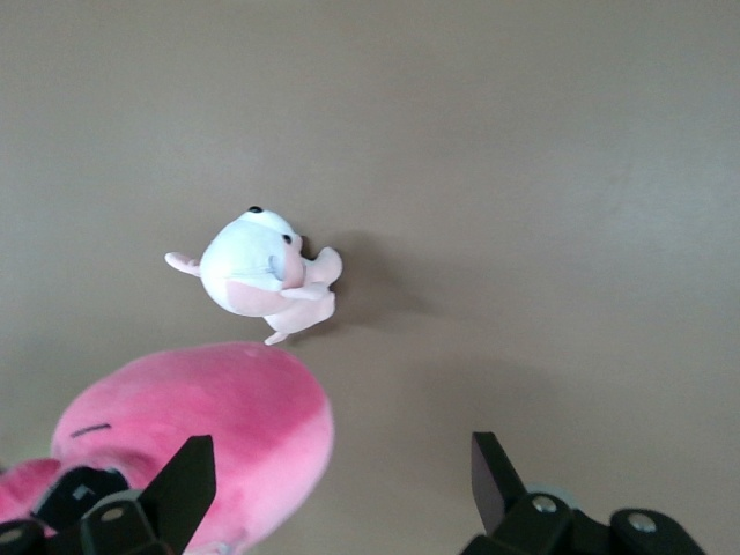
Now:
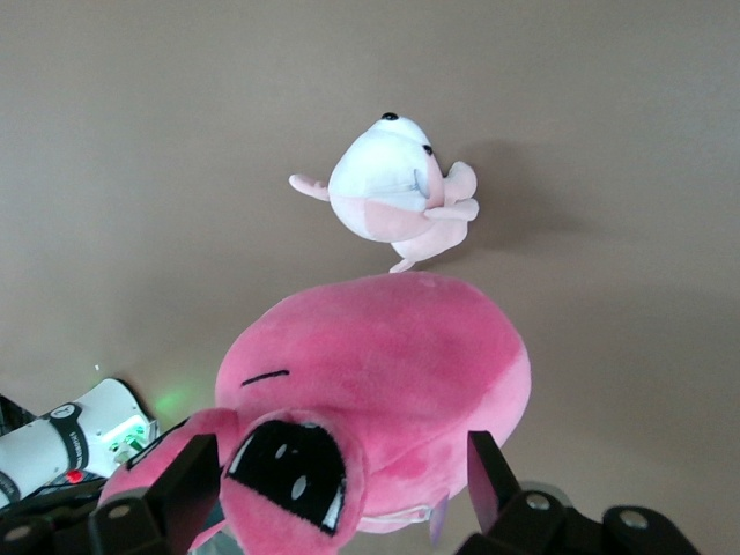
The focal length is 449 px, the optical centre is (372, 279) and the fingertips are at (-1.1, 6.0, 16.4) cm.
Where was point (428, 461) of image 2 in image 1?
[221, 503]
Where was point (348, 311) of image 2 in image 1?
[174, 375]
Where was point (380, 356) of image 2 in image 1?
[189, 413]
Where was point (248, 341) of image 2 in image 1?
[84, 399]
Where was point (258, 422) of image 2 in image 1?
[68, 468]
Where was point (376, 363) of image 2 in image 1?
[184, 419]
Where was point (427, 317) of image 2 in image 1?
[237, 382]
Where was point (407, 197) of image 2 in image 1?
[264, 278]
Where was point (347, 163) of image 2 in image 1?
[215, 246]
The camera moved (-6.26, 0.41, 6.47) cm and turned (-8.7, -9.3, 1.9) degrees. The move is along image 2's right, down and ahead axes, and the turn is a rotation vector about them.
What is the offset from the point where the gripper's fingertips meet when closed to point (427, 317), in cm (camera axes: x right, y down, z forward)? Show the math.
Same point in image 1: (237, 382)
Lens distortion: small
With the camera's turn undone = (237, 382) rotated by (8.7, 9.3, -1.9) degrees = (318, 313)
Parallax in x = 318 - 427 = -109 px
Pixels from centre = 318 - 372 = -54 px
Depth = (focal length * move right - pixels from centre * move ahead) / parallax = (449 * (-6.26) - (-54) * 6.47) / (-109) = (-2810.74 - (-349.38)) / (-109) = -2461.36 / (-109) = 22.6 cm
Right of the camera = (x - centre x) * depth / focal length = (427 - 372) * 22.6 / 449 = 2.8 cm
Down from the camera = (y - centre y) * depth / focal length = (317 - 279) * 22.6 / 449 = 1.9 cm
From the fingertips = (right, down, depth) - fingertips = (2.8, 1.9, 22.6) - (-1.1, 6.0, 16.4) = (3.9, -4.1, 6.2) cm
Is that point where the fingertips would close? no
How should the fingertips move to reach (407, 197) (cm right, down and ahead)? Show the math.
Same point in image 1: (264, 278)
Lens distortion: small
With the camera's turn undone = (264, 278) rotated by (8.7, 9.3, -1.9) degrees = (337, 212)
Parallax in x = 337 - 407 = -70 px
Pixels from centre = 337 - 372 = -35 px
Depth = (focal length * move right - pixels from centre * move ahead) / parallax = (449 * (-6.26) - (-35) * 6.47) / (-70) = (-2810.74 - (-226.45)) / (-70) = -2584.29 / (-70) = 36.9 cm
Right of the camera = (x - centre x) * depth / focal length = (407 - 372) * 36.9 / 449 = 2.9 cm
Down from the camera = (y - centre y) * depth / focal length = (197 - 279) * 36.9 / 449 = -6.7 cm
From the fingertips = (right, down, depth) - fingertips = (2.9, -6.7, 36.9) - (-1.1, 6.0, 16.4) = (4.0, -12.7, 20.5) cm
Is that point where the fingertips would close? no
